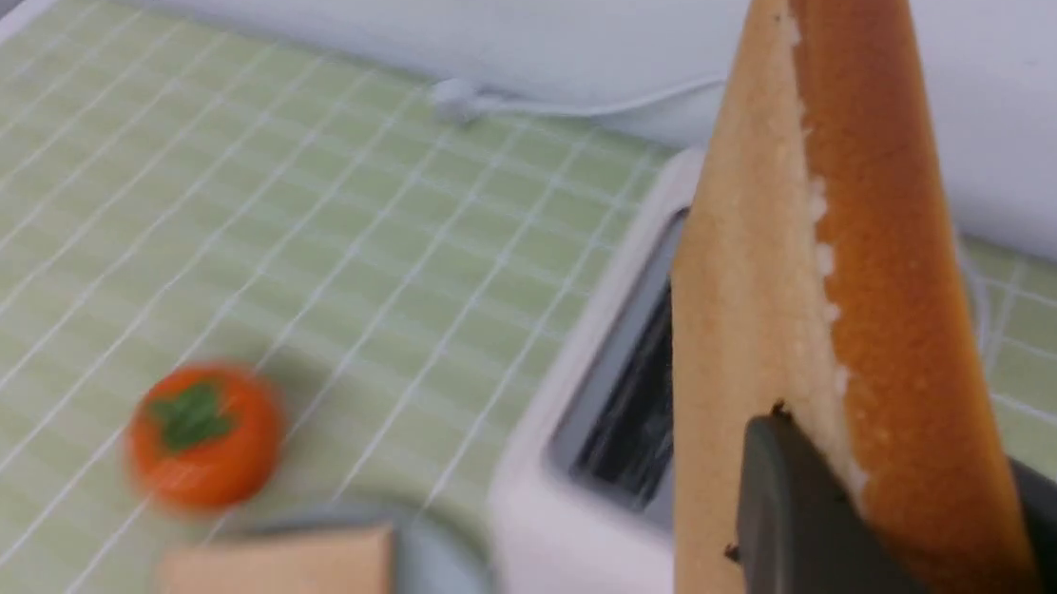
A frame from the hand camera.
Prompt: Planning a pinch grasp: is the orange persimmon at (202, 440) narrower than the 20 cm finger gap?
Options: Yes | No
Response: Yes

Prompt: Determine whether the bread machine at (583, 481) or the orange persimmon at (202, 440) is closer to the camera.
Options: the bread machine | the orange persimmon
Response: the bread machine

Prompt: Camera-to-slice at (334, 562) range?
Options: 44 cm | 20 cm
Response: 44 cm

